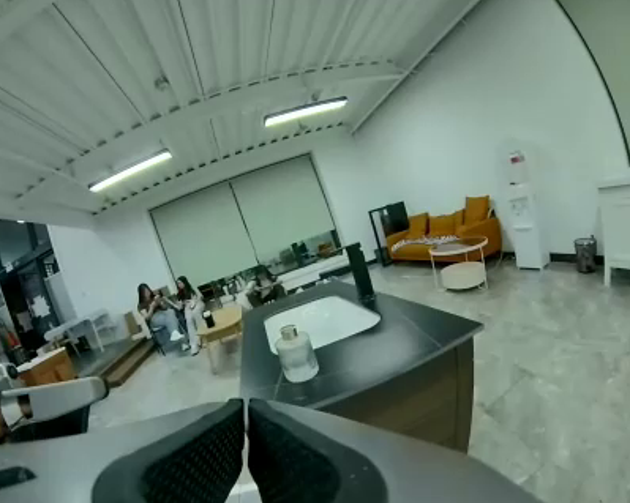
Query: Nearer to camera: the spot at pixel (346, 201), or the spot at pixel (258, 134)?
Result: The spot at pixel (258, 134)
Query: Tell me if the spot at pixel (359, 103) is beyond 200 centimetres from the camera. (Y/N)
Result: Y
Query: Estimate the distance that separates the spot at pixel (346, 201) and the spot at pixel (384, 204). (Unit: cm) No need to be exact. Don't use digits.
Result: Seventy-nine centimetres
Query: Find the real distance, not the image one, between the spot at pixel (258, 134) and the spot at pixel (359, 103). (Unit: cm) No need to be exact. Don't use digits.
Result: One hundred ninety centimetres
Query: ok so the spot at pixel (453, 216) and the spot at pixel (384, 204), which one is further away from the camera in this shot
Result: The spot at pixel (384, 204)
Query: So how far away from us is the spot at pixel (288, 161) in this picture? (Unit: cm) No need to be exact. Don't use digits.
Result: Four hundred seventy-seven centimetres
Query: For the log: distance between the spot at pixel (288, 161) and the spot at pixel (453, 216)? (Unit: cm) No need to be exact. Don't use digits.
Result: Three hundred twelve centimetres
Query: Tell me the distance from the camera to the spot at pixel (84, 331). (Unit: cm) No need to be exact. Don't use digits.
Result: Three hundred six centimetres
